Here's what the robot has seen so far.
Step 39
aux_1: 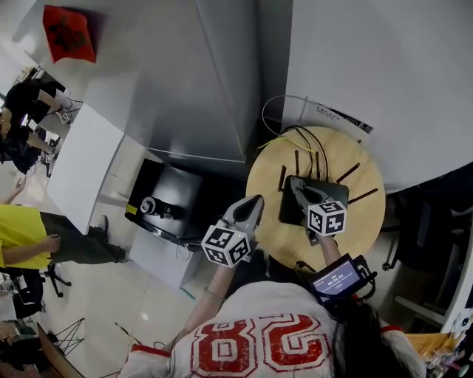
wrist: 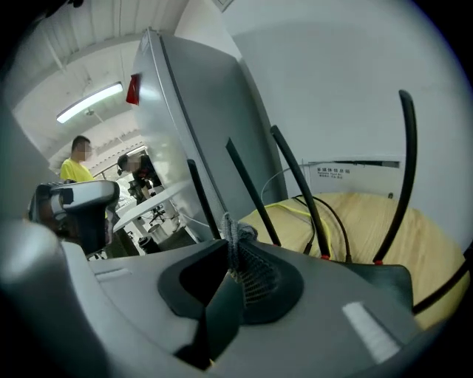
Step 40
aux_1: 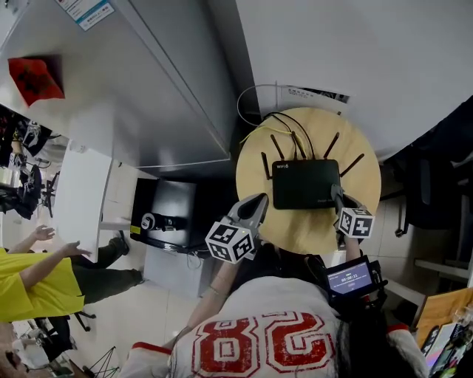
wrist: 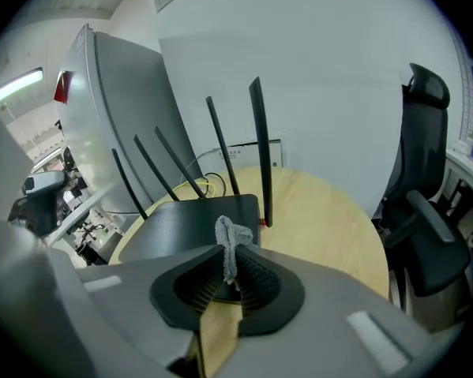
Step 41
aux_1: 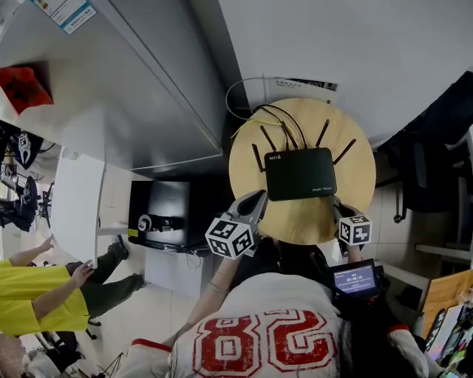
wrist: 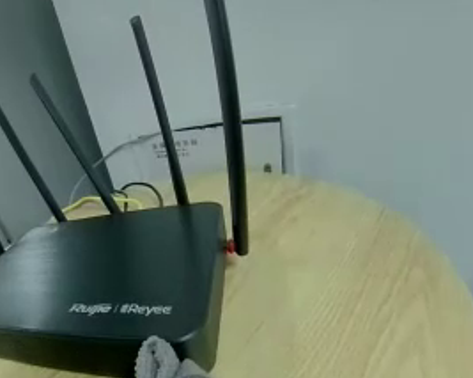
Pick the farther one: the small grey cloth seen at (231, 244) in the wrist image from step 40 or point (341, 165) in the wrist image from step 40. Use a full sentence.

In terms of distance to the camera, between the small grey cloth seen at (231, 244) in the wrist image from step 40 and point (341, 165) in the wrist image from step 40 the larger belongs to point (341, 165) in the wrist image from step 40.

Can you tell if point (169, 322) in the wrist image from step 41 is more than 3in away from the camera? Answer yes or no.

yes

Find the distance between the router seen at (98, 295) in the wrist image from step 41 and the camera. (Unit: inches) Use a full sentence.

The router seen at (98, 295) in the wrist image from step 41 has a depth from the camera of 5.7in.

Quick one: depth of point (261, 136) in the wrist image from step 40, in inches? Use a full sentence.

From the lens, point (261, 136) in the wrist image from step 40 is about 4.8in away.

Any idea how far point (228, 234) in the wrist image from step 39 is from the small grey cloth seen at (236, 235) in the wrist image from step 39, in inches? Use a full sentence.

The 3D distance between point (228, 234) in the wrist image from step 39 and the small grey cloth seen at (236, 235) in the wrist image from step 39 comes to 0.3in.

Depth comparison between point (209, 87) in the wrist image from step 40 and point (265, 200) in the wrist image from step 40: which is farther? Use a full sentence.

Out of point (209, 87) in the wrist image from step 40 and point (265, 200) in the wrist image from step 40, the one further from the camera is point (209, 87) in the wrist image from step 40.

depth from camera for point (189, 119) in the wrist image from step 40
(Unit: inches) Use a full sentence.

Point (189, 119) in the wrist image from step 40 is at a depth of 17.8in.

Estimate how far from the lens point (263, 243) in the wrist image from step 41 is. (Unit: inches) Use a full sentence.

Point (263, 243) in the wrist image from step 41 lies at roughly 10.4in from the camera.

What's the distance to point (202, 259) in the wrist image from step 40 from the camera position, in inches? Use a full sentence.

The depth at point (202, 259) in the wrist image from step 40 is 2.9in.

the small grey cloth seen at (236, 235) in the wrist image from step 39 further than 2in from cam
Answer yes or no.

yes

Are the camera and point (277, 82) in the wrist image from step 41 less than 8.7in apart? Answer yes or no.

no

